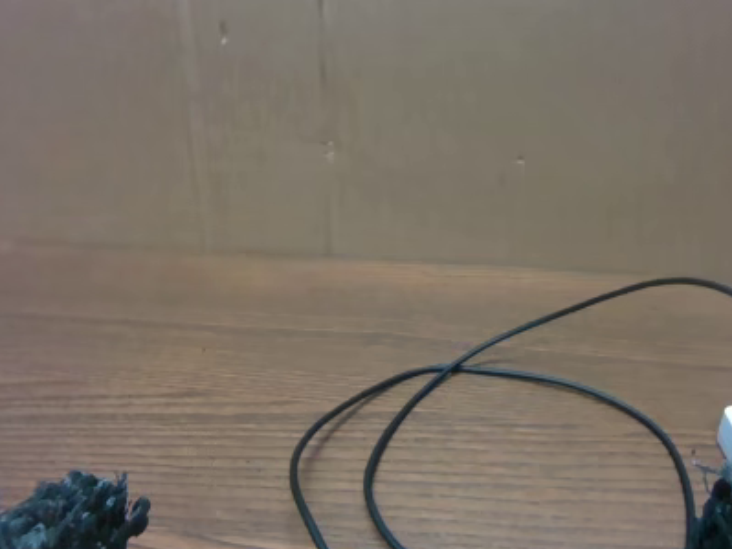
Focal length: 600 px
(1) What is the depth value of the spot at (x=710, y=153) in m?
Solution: 0.540m
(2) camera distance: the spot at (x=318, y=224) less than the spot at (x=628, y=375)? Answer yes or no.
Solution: No
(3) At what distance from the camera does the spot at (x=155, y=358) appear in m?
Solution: 0.484m
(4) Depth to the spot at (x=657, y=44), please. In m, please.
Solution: 0.516m
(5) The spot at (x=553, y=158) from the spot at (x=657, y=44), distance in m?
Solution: 0.134m
